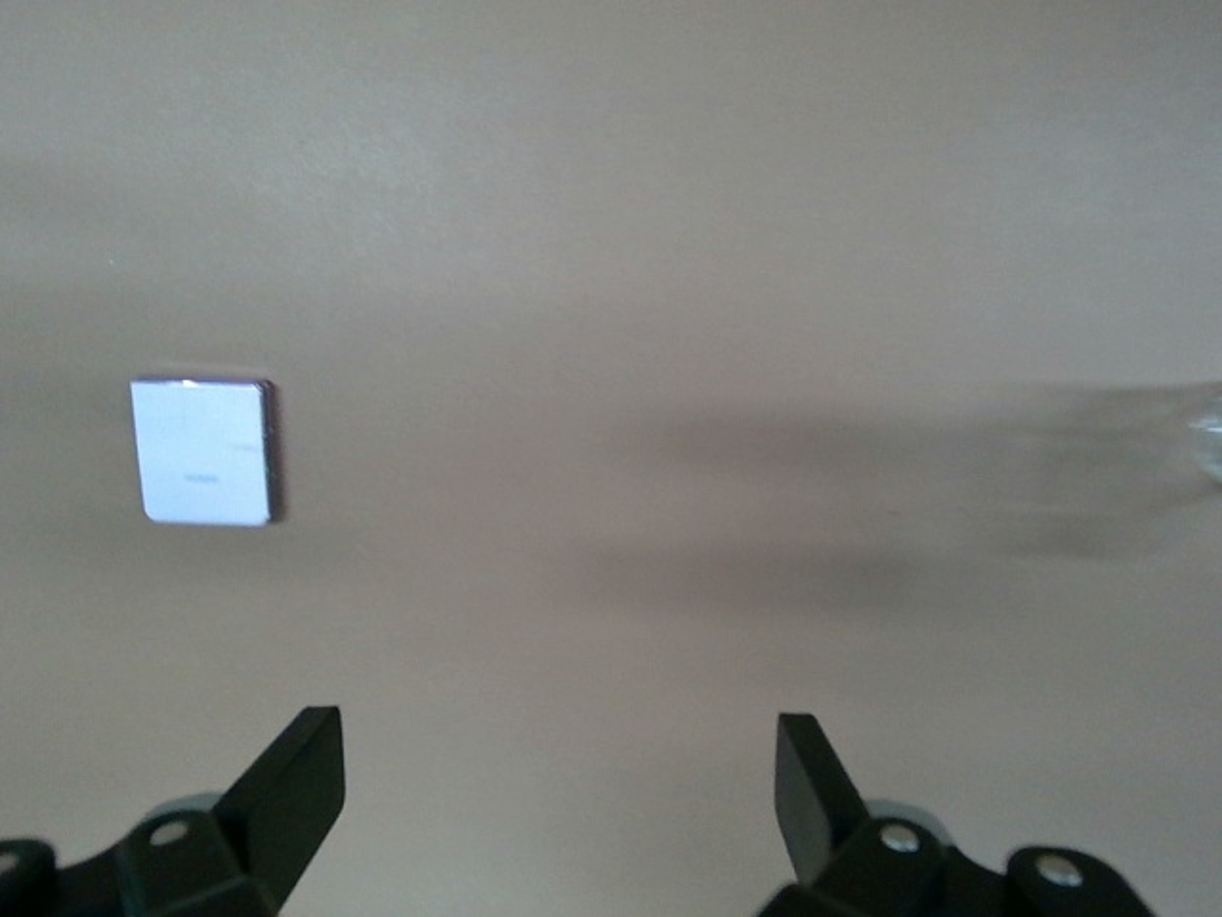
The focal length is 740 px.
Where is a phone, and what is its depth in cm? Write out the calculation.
Pixel: (207, 449)
Edges: (136, 451), (281, 451)
Size in pixels = 281 − 136 = 145 px
Physical size ≈ 8.6 cm
Distance = focal length × physical size ÷ size in pixels = 740 × 8.6 ÷ 145 = 43.9 cm
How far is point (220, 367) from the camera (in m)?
0.428
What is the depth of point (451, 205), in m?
0.404
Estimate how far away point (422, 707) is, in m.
0.475
